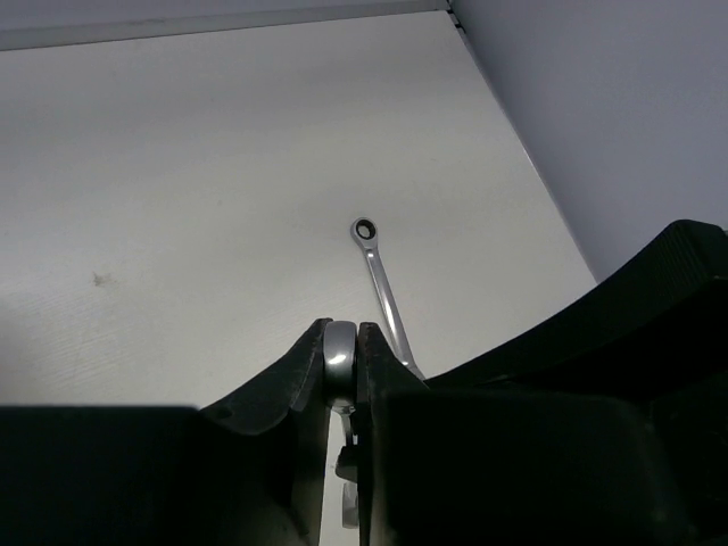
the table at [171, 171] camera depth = 47.2 centimeters.
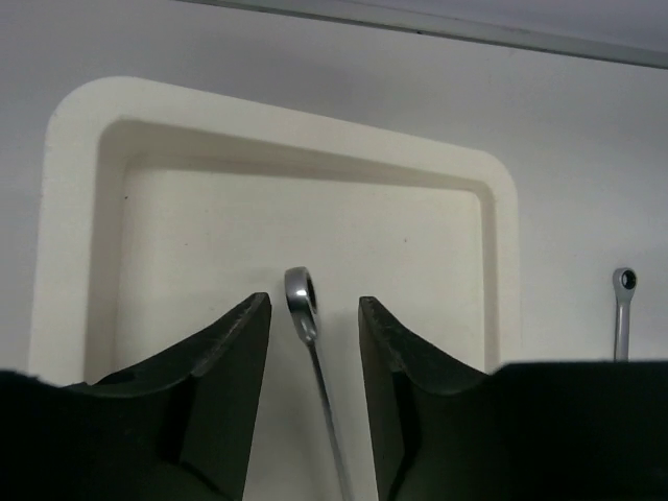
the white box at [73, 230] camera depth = 11.9 centimeters.
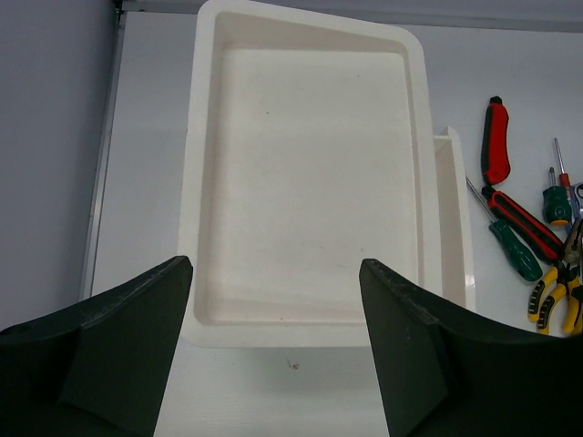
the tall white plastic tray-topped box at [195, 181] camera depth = 25.0 centimeters.
